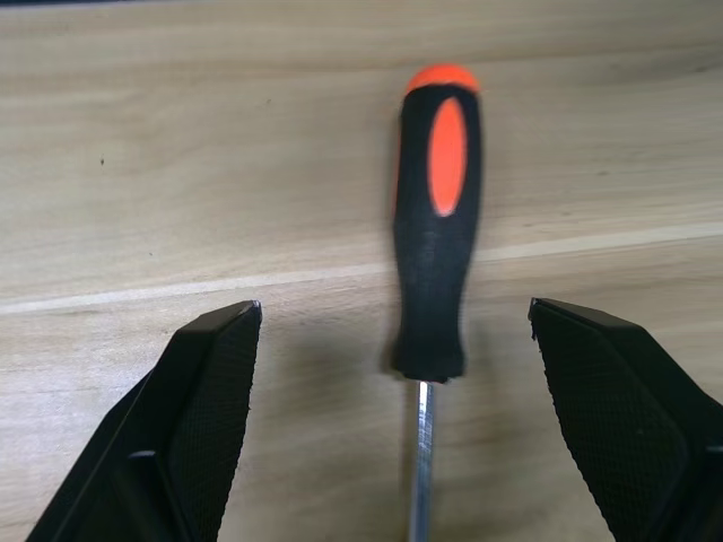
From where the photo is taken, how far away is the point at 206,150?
0.458 feet

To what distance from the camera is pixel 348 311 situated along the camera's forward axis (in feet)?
0.43

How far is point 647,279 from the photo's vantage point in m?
0.14

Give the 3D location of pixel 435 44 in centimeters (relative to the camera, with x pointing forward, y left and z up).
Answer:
(15.2, -2.5, 7.8)

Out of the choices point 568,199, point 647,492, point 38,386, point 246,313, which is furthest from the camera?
point 568,199

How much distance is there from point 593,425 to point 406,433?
0.06 metres

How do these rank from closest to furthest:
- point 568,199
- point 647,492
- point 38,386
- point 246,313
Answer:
point 647,492
point 246,313
point 38,386
point 568,199

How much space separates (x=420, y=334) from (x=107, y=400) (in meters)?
0.09

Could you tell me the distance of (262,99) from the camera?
14.4 centimetres

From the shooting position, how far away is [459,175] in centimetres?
12.1

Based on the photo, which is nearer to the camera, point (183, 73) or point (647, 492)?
point (647, 492)

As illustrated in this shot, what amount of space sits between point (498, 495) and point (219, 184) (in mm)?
120

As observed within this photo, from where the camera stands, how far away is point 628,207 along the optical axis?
0.14 metres

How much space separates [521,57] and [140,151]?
13.0 centimetres

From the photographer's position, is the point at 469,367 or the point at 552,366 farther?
the point at 469,367

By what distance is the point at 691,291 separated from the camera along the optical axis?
0.456ft

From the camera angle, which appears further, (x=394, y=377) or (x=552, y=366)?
(x=394, y=377)

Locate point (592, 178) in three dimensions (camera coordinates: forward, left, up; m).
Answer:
(0.145, -0.076, 0.031)

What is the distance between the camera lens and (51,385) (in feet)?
0.41

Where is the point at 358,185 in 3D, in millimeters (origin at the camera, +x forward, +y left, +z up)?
(139, 1, 27)

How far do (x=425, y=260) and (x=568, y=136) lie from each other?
0.234 ft

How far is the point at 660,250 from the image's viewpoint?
0.466 feet

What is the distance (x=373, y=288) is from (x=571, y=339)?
0.06m
